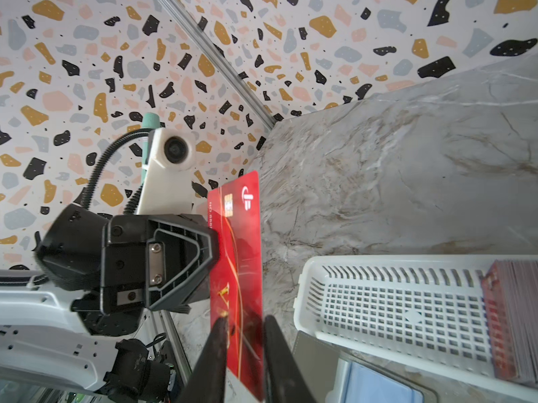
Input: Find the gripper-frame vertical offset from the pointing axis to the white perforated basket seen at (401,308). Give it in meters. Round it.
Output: 0.15 m down
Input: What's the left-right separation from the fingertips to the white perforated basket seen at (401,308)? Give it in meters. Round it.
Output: 0.19 m to the right
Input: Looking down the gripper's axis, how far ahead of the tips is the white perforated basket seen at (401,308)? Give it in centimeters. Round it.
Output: 13 cm
